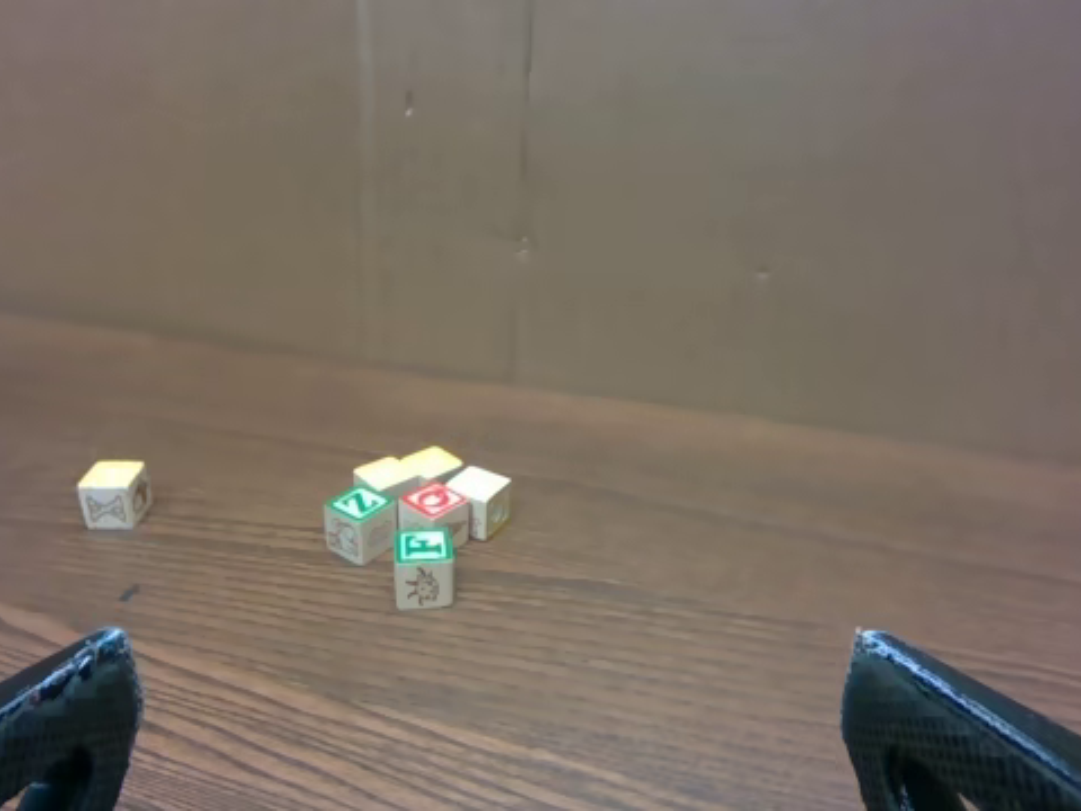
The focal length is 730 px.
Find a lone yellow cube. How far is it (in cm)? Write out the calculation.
Location: (113, 494)
Endpoints: (114, 460), (114, 530)
Size in pixels = 530 − 460 = 70 px
Actual size ≈ 4.3 cm
Distance from the camera = focal length × actual size ÷ size in pixels = 730 × 4.3 ÷ 70 = 44.8 cm
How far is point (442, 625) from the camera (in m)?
0.374
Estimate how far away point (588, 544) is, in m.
0.440
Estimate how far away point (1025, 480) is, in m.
0.519
